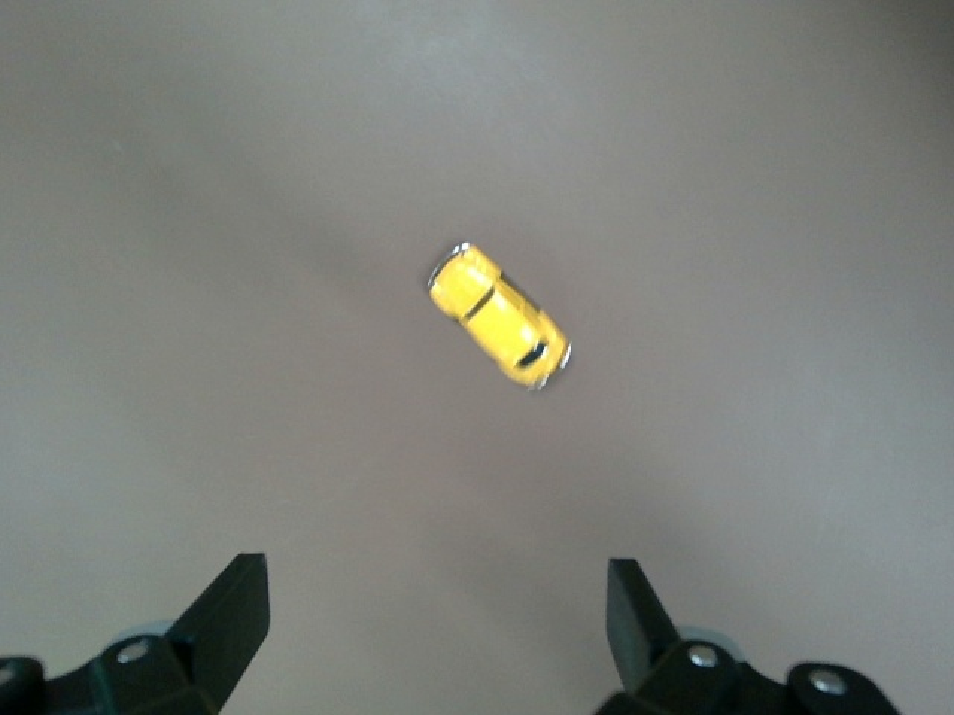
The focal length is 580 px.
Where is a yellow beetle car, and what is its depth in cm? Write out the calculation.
Position in the image: (468, 286)
Edge pixels: (441, 260), (554, 373)
Size in pixels = sqrt((554 - 441)^2 + (373 - 260)^2) = 160 px
True size ≈ 11.2 cm
Depth = focal length * true size / size in pixels = 580 * 11.2 / 160 = 40.6 cm
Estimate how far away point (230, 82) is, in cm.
41.6
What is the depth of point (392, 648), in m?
0.473
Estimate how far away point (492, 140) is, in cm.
40.1
